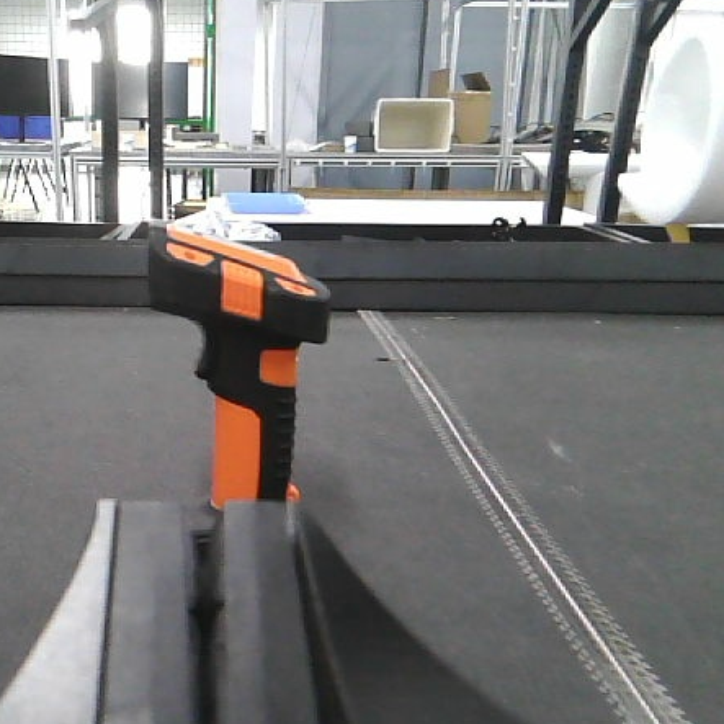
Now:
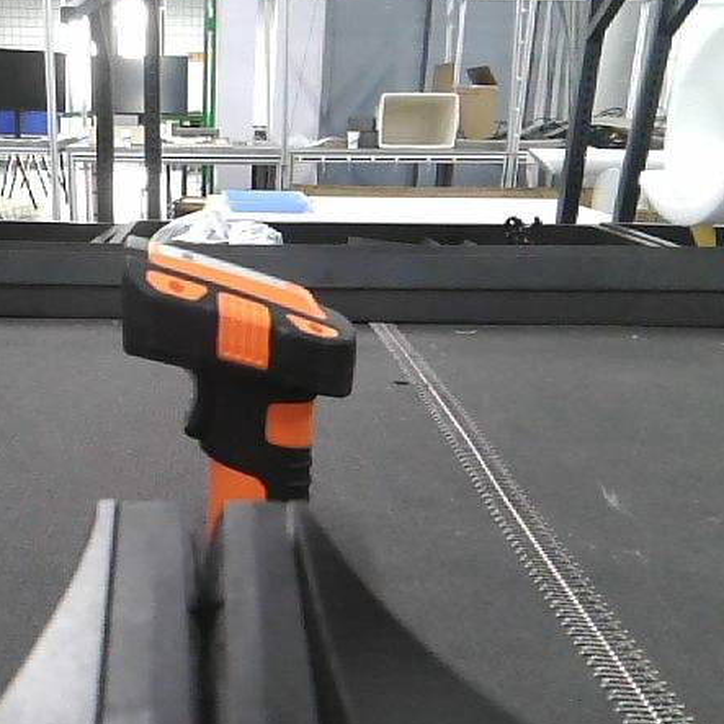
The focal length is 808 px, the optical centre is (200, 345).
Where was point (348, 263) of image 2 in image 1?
[338, 256]
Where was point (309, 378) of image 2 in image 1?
[294, 328]
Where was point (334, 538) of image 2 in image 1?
[319, 477]
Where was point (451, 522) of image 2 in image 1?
[419, 465]
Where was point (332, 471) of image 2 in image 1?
[319, 428]
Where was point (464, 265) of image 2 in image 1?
[444, 257]
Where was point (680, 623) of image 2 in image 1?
[600, 537]
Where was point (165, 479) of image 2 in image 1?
[176, 434]
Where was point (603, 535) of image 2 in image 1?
[546, 475]
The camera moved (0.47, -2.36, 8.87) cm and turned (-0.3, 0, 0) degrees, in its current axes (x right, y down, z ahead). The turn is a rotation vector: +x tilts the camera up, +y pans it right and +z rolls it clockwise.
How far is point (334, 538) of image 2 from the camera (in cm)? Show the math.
Match in image 1: (319, 477)
Lens distortion: small
With the camera's turn undone = (319, 477) rotated by (0.3, 0, 0) degrees = (319, 473)
Shift in y = 473 - 538 = -65 px
Pixels from centre = 473 - 345 = 128 px
Depth = (focal length · move down - pixels from centre · move ahead) / shift = (808 · (-2.36) - 128 · 8.87) / (-65) = (-1906.88 - 1135.36) / (-65) = -3042.24 / (-65) = 46.8 cm
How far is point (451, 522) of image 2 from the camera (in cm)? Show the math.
Match in image 1: (419, 465)
Lens distortion: small
With the camera's turn undone = (419, 465) rotated by (0.3, 0, 0) degrees = (419, 461)
Shift in y = 461 - 522 = -61 px
Pixels from centre = 461 - 345 = 116 px
Depth = (focal length · move down - pixels from centre · move ahead) / shift = (808 · (-2.36) - 116 · 8.87) / (-61) = (-1906.88 - 1028.92) / (-61) = -2935.8 / (-61) = 48.1 cm
